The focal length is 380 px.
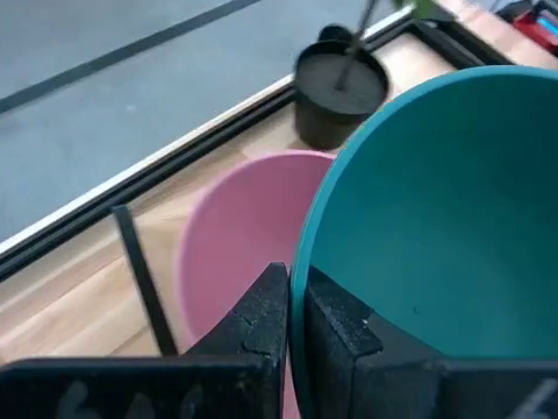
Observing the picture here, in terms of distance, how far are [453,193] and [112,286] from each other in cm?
36.8

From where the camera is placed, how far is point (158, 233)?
0.44 m

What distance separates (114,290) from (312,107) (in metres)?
0.31

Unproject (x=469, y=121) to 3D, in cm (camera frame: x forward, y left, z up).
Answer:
(13.5, -6.6, 3.0)

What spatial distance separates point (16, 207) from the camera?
1.25 meters

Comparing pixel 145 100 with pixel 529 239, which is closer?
pixel 529 239

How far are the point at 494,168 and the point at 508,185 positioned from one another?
0.01 m

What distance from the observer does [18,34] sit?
1594 mm

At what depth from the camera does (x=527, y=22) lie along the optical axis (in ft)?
5.05

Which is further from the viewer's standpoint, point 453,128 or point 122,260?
point 122,260

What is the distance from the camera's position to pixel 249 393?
3.5 centimetres

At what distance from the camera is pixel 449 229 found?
153 millimetres

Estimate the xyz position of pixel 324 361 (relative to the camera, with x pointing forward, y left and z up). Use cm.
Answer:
(7.4, -0.9, -3.0)

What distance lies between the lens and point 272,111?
1.754 feet

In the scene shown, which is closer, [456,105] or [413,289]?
[456,105]

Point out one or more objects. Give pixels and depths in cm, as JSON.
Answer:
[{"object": "pink bowl", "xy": [243, 246], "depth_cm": 23.2}]

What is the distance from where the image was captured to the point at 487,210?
0.15 metres

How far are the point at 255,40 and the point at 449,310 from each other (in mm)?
1864
